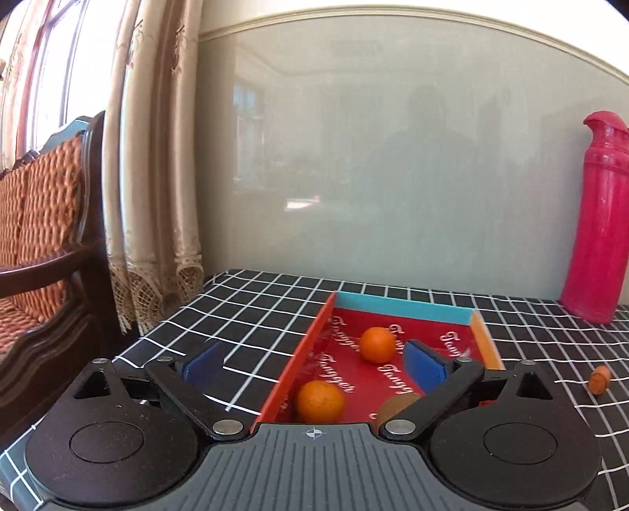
Is the red box located at (405, 308) at less than 70 centimetres from the camera? Answer yes or no. Yes
How far does the tangerine located at (320, 401) lie from the point of view of this shot, in cm? No need to be exact. Just the number. 20
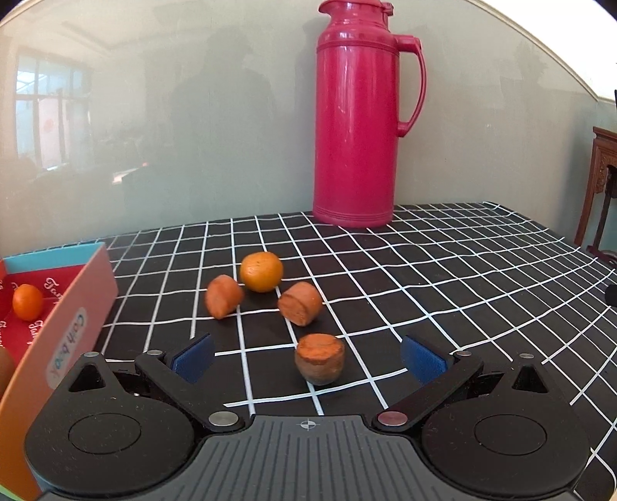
Is the whole orange located at (261, 271) at less than 50 centimetres from the camera? Answer yes or no. Yes
How far does the box located at (77, 308) lie from the point of view of this shot, in cm? No need to be exact. Just the number. 16
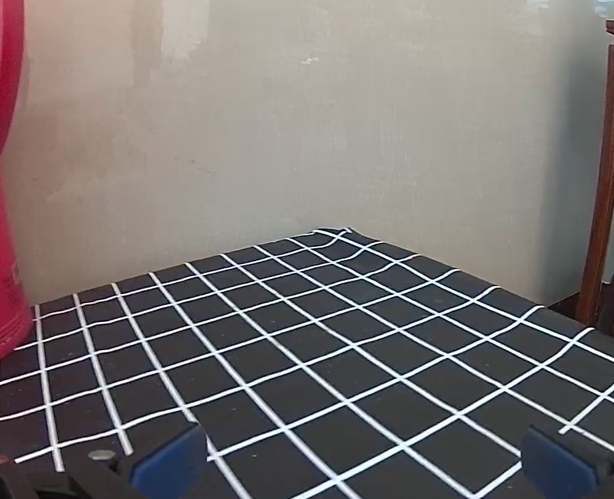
Is the spot at pixel (59, 336) at less than 20 centimetres from the camera? Answer yes or no. No
How far does the spot at pixel (575, 15) lie from the point of view of this shot, in cm? No need to be exact. Just the number. 76
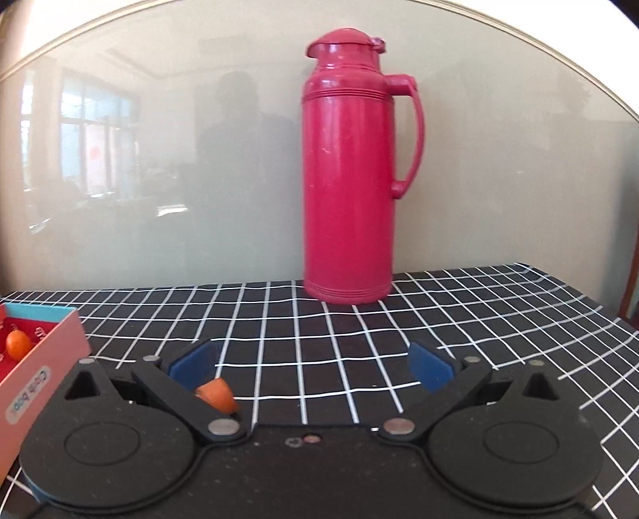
Is the tall pink thermos located at (351, 171) at less than 70 centimetres from the camera? Answer yes or no. Yes
How far does the spot at pixel (256, 221) lie from the point of view of this shot, in cm? No need to be exact. Just the number. 48
